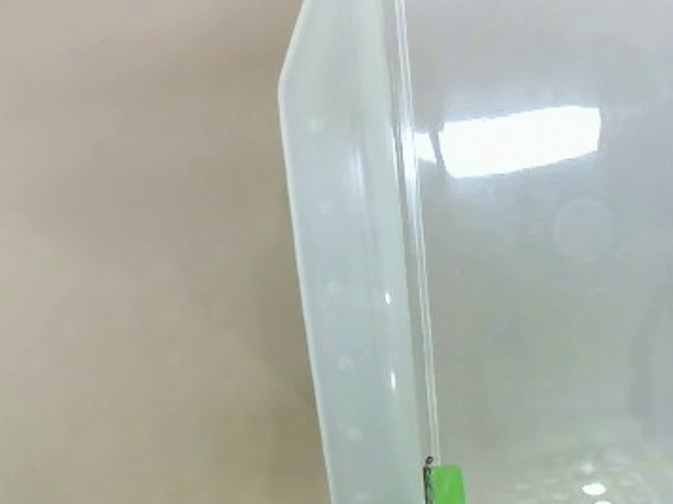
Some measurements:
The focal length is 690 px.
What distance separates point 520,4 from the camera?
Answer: 0.159 meters.
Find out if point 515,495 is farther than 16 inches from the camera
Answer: No.
